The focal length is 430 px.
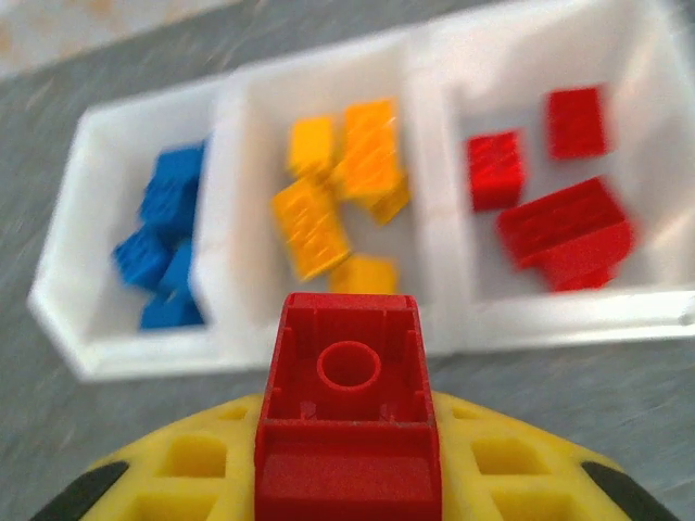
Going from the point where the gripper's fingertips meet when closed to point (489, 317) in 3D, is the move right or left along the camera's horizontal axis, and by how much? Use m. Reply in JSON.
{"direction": "right", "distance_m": 0.066}

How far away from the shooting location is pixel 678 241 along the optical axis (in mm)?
203

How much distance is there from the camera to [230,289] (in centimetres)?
22.1

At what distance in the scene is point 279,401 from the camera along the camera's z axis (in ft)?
0.28

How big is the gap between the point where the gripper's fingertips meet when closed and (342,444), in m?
0.02

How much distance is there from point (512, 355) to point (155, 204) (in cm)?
25.5

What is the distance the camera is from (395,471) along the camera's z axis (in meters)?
0.07

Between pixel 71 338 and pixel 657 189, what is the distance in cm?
34.5

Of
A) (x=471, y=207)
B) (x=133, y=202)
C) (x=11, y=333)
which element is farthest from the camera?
(x=11, y=333)

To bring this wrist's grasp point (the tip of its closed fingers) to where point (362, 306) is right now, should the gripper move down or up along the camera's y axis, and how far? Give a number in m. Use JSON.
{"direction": "up", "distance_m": 0.023}

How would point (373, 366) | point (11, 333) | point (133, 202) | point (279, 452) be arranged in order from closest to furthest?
point (279, 452)
point (373, 366)
point (133, 202)
point (11, 333)

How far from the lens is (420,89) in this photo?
22.6 centimetres

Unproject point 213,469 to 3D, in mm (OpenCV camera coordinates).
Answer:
(-23, 36, 71)

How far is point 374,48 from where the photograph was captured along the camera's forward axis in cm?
24.8

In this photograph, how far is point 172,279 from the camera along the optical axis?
0.921 feet

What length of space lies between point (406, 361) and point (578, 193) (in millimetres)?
192

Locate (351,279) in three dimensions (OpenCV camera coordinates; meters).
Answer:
(0.000, 0.013, 0.246)

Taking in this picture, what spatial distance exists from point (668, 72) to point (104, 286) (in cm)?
34.6

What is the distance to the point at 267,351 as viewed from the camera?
0.775ft

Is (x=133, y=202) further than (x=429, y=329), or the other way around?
(x=133, y=202)

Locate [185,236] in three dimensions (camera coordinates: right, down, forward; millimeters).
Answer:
(-120, -15, 306)

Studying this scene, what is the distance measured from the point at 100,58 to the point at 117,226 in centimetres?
27.4

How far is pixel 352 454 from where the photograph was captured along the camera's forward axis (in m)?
0.07

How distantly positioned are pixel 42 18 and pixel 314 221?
448 mm

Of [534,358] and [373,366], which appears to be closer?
[373,366]

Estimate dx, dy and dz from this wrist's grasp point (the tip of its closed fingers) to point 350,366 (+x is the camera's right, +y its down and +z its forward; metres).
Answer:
(-0.001, -0.010, 0.006)

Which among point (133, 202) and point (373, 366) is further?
point (133, 202)
